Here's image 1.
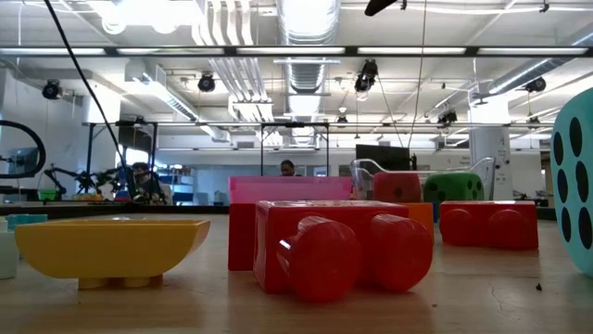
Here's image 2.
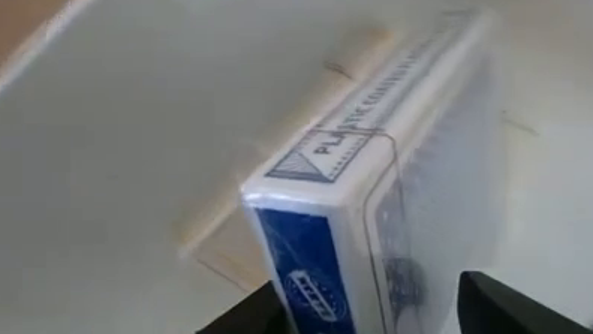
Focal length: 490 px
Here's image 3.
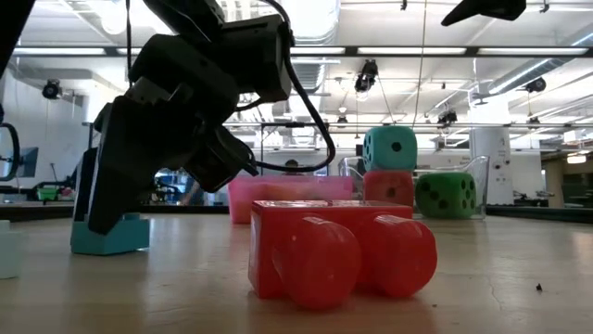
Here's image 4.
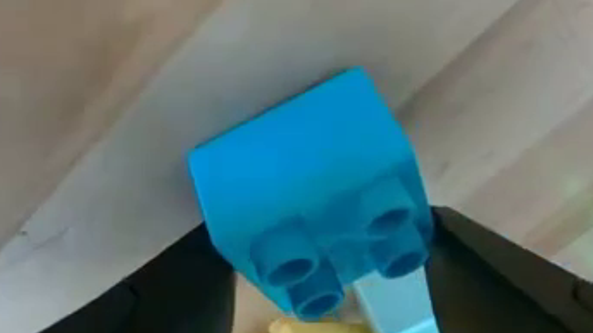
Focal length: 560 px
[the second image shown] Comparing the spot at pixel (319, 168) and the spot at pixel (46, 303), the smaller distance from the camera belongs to the spot at pixel (319, 168).
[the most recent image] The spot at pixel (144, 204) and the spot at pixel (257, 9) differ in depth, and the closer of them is the spot at pixel (257, 9).
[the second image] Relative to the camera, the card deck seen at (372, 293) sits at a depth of 0.08 m.
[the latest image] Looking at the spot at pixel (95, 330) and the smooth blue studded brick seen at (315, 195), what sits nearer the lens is the spot at pixel (95, 330).
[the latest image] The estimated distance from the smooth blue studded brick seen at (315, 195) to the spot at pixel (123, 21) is 0.04 m.
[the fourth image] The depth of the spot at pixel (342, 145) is 0.09 m.
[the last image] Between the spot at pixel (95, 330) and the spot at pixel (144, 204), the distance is 0.04 m.
